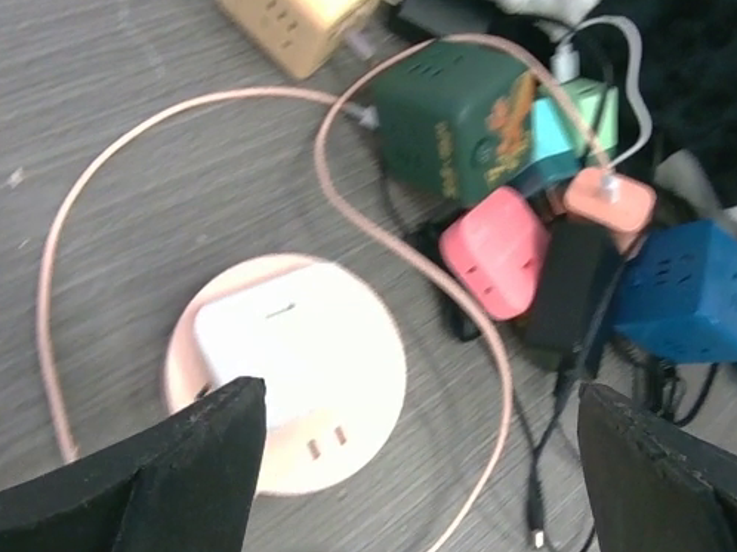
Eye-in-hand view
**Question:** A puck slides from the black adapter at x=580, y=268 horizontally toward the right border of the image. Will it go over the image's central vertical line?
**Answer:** no

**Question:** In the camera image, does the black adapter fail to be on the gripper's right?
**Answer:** no

